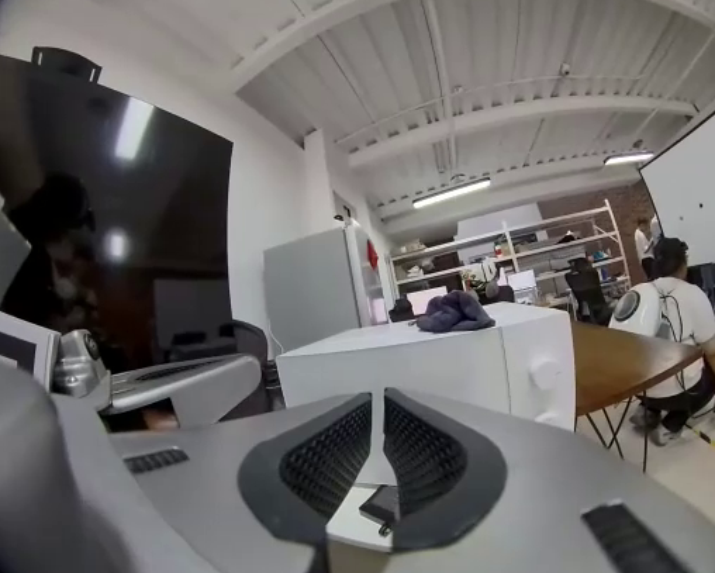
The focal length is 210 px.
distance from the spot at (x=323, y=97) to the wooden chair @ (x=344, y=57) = no wooden chair visible
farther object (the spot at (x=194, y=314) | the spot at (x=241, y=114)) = the spot at (x=241, y=114)
